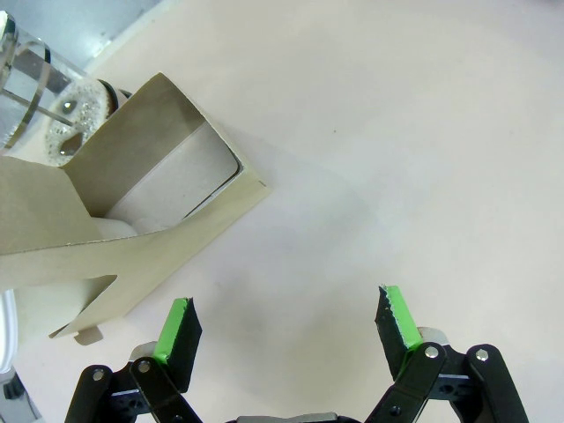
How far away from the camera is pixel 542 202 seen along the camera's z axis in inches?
8.27

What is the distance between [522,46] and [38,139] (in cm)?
53.5

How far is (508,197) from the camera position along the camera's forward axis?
0.22 meters

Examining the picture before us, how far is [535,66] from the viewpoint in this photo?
0.22m

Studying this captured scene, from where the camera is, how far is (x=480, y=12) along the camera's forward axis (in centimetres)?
22.9

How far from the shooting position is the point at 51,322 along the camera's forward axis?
0.462 feet

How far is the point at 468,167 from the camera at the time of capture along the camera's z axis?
22.3 cm

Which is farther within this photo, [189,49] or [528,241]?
[189,49]

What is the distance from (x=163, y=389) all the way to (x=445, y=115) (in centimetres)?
26.2

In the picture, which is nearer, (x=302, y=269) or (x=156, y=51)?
(x=302, y=269)

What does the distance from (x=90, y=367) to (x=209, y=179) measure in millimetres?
186

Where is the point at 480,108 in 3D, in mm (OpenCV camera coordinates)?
(169, -91, 225)

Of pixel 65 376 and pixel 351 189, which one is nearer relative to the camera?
pixel 351 189

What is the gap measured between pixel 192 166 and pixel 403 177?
0.17m

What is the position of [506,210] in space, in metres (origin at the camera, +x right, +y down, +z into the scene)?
(0.183, -0.005, 0.215)

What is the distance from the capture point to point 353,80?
242mm

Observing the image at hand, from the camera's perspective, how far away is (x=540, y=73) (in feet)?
0.71

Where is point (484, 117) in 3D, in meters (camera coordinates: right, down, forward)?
(0.171, -0.083, 0.224)

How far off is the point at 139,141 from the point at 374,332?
0.731ft

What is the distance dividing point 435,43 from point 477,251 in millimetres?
184

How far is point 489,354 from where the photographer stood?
80 mm
